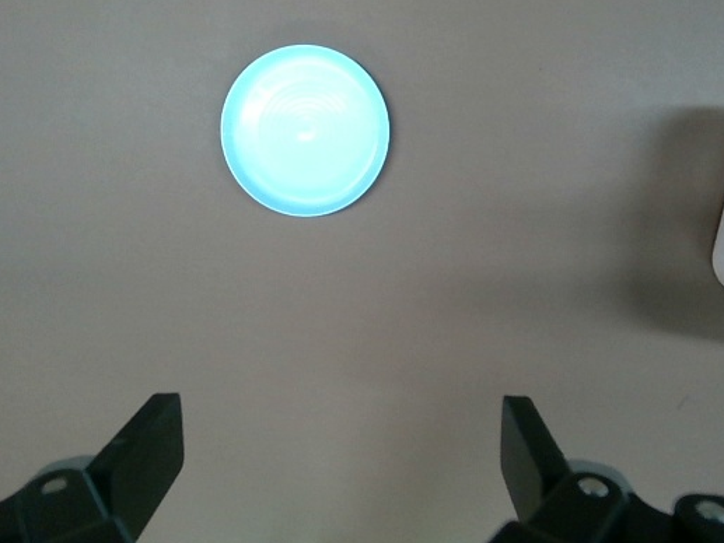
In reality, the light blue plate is 0.18 m wide.
